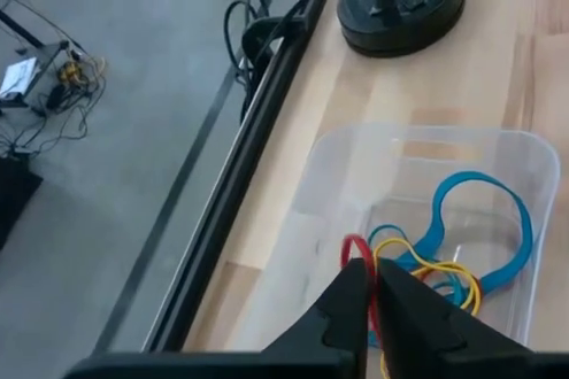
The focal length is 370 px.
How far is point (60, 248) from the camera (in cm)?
183.6
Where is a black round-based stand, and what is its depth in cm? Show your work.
Position in the image: (392, 28)
Edge pixels: (343, 28), (451, 28)
Apparent size = 451 - 343 = 108 px
Real size ≈ 10.4 cm
Distance from the camera = focal length × real size / apparent size = 370 × 10.4 / 108 = 35.6 cm
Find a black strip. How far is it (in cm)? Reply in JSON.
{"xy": [169, 333], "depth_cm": 29.4}
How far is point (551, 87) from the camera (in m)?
0.286
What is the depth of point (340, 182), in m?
0.319
